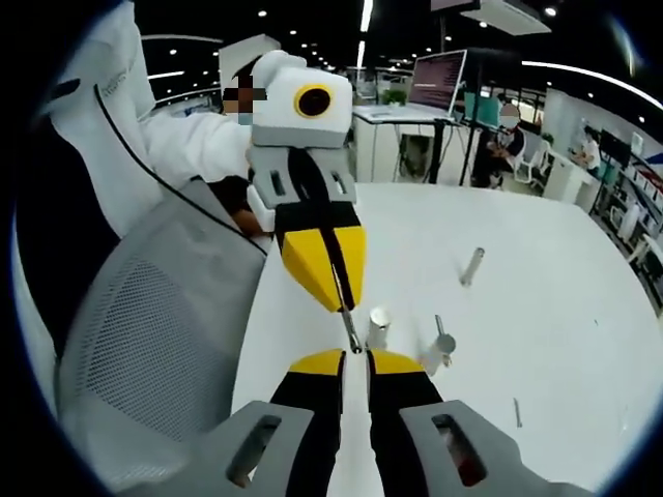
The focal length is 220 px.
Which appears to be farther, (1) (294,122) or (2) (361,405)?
(2) (361,405)

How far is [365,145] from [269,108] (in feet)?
6.504

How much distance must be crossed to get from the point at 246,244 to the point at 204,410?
249mm

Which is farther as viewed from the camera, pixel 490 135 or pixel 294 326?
pixel 490 135

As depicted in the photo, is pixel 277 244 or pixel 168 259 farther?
pixel 277 244

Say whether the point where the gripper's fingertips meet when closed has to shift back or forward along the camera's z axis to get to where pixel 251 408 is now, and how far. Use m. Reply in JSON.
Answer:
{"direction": "back", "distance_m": 0.074}

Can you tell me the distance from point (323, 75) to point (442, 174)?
2073 millimetres

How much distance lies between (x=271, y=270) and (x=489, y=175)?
2333 mm

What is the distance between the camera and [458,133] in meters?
1.549

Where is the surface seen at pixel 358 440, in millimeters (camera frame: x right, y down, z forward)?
(13, 172, 148)

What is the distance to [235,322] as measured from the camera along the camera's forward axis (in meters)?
0.263

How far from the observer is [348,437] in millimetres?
151

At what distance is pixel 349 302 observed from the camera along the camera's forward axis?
0.115 m

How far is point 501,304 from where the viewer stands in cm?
25.0

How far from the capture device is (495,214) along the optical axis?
430 millimetres

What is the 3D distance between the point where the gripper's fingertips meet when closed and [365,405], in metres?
0.100

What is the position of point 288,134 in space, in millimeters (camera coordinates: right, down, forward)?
(-41, -87, 139)

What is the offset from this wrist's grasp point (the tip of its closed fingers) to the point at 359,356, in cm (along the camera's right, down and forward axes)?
(1.3, 4.8, 9.3)

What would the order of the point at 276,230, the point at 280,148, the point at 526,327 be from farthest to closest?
the point at 526,327
the point at 280,148
the point at 276,230

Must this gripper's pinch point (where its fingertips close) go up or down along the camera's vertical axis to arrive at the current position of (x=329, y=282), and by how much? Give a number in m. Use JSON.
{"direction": "up", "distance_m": 0.047}

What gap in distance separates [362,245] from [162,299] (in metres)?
0.218

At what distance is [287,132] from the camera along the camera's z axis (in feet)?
0.452

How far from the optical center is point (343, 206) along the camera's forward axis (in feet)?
0.463

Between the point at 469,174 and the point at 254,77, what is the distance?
2.191m

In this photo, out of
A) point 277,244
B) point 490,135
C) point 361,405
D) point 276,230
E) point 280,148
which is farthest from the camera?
point 490,135

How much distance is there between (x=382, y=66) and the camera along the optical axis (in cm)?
348.2

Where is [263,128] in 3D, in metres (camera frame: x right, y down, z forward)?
(-0.056, -0.087, 0.129)
